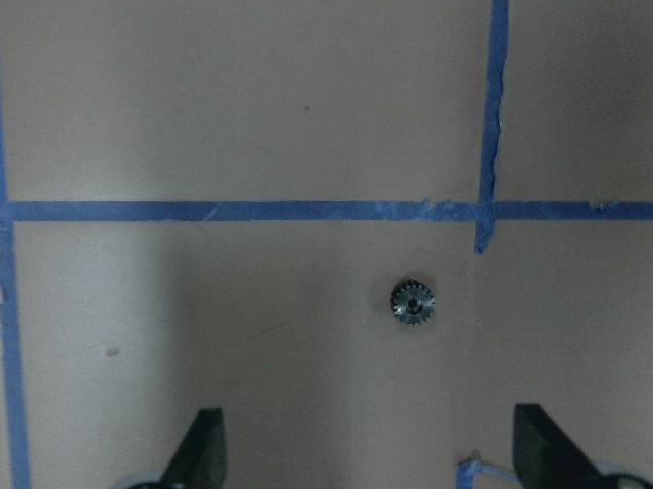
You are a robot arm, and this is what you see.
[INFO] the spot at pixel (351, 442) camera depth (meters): 0.26
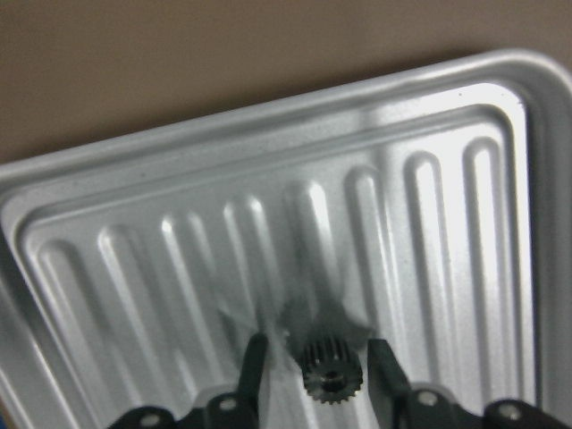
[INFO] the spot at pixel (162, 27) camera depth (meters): 0.12
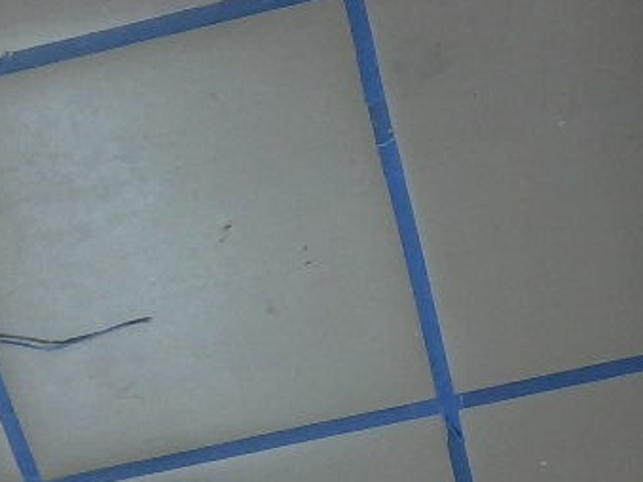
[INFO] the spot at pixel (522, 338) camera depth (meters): 0.49
